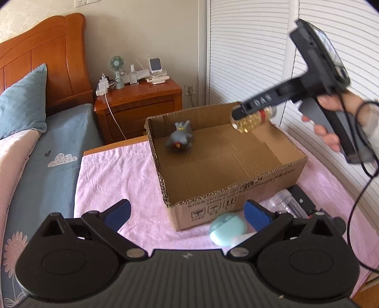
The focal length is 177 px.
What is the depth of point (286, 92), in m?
0.17
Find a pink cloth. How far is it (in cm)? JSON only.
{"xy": [113, 180], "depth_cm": 34.3}
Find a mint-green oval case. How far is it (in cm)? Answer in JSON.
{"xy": [227, 227], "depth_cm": 23.9}
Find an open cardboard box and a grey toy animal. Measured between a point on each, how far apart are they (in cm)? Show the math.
Open cardboard box: pixel (236, 192), depth ≈ 23.3 cm
Grey toy animal: pixel (180, 137), depth ≈ 34.9 cm
Gap in the image plane ≈ 12.0 cm
Depth gap = 34.9 - 23.3 = 11.6 cm
Straight-line distance = √(gap in the image plane² + depth gap²) = √(12.0² + 11.6²) = 16.7 cm
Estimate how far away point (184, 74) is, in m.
1.25
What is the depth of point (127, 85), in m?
0.97
